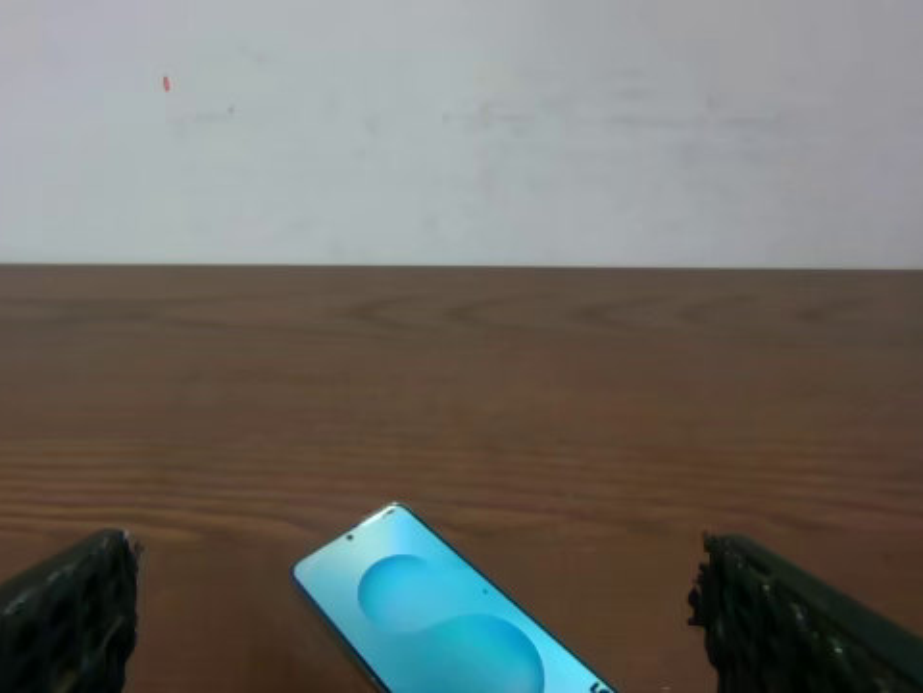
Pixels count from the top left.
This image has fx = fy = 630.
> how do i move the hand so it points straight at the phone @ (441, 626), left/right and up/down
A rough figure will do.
right 11mm; down 151mm
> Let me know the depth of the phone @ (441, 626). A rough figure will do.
265mm
